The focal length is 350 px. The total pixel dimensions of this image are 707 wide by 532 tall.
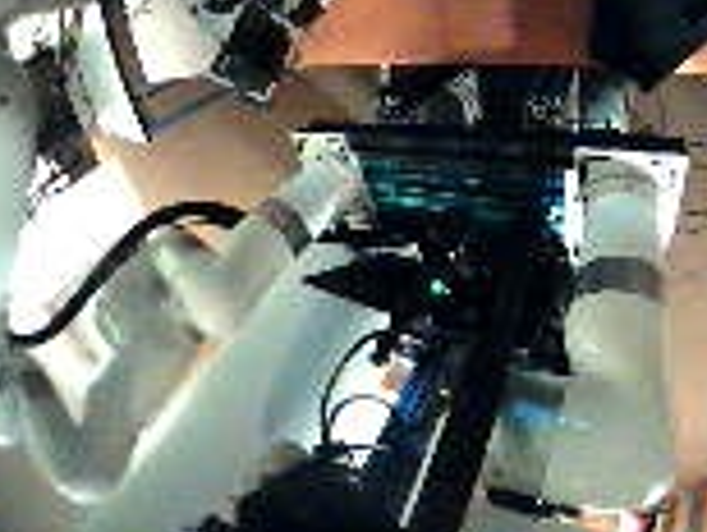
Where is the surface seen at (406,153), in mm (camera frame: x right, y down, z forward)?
(71, -158, 477)

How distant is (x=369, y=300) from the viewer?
0.516 metres

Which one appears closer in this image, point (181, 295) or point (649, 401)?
point (649, 401)

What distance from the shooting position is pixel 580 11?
0.580 feet

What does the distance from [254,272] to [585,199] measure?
428mm

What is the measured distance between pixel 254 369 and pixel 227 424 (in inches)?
4.71

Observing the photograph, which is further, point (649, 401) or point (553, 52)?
point (553, 52)

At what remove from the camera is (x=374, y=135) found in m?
0.489

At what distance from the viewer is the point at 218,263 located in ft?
1.553

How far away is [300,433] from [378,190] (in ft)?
1.939

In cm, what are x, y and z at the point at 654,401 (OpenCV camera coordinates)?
(18.5, 11.0, 17.7)

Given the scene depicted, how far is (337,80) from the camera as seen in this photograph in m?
1.339

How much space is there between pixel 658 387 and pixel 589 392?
0.170 feet

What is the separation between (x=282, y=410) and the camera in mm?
773

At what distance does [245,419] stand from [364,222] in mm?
449

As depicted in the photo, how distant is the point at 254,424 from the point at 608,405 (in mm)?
666

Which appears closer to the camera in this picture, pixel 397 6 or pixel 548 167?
pixel 397 6

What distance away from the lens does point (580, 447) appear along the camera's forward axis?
0.178 meters

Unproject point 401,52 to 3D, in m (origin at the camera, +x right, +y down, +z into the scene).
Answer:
(0.038, -0.216, 0.311)

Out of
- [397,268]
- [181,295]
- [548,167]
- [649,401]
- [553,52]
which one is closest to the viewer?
[649,401]

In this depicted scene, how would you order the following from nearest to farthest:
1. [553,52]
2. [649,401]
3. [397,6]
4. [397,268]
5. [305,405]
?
[649,401] < [553,52] < [397,6] < [397,268] < [305,405]

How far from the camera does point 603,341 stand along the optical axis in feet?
0.728

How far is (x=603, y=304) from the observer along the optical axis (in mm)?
236
